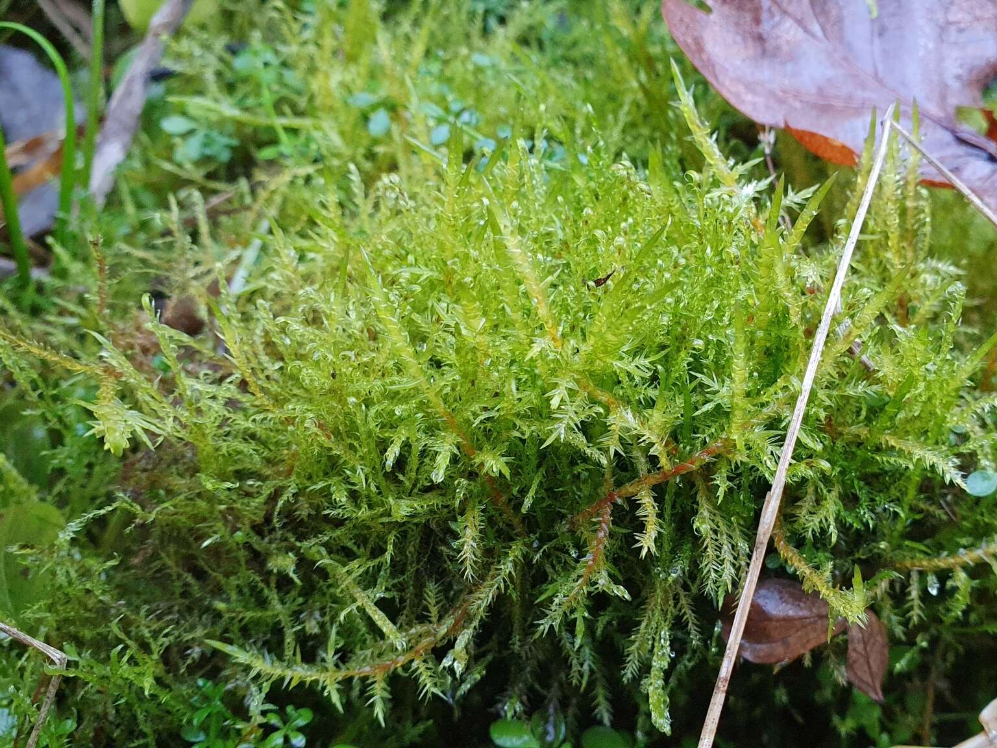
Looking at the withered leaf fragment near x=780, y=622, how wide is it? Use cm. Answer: Roughly 1.0cm
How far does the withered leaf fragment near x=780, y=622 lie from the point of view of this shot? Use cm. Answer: Roughly 12.9cm
